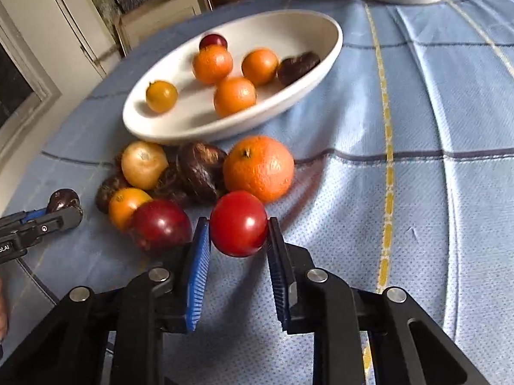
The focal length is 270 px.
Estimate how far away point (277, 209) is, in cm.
16.4
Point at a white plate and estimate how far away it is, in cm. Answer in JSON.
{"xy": [291, 33], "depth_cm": 31.3}
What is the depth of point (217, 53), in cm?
27.5
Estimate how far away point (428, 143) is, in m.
0.149
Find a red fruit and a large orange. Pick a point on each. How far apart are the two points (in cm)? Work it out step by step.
Red fruit: pixel (238, 221), depth ≈ 11.3 cm
Large orange: pixel (259, 165), depth ≈ 15.3 cm
Difference in the image plane ≈ 2.6 cm
Depth difference = 15.3 - 11.3 = 4.0 cm
Total distance = sqrt(difference in the image plane^2 + depth difference^2) = sqrt(2.6^2 + 4.0^2) = 4.8 cm
